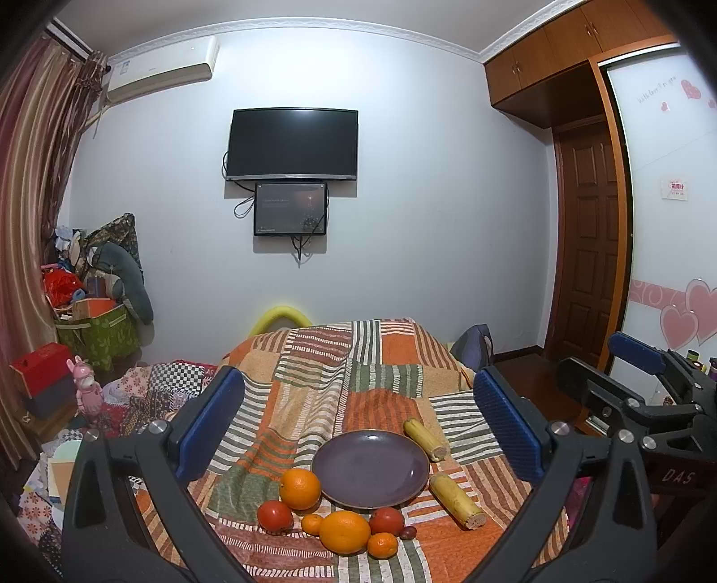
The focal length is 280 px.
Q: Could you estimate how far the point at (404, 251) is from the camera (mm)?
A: ~1658 millimetres
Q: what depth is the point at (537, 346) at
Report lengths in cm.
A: ~209.3 centimetres
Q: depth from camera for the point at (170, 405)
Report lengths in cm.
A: ~71.8 centimetres
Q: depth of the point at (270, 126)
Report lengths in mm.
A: ~1280 millimetres
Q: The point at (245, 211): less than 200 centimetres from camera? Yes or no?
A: yes
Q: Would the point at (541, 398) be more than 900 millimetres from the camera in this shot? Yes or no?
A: yes
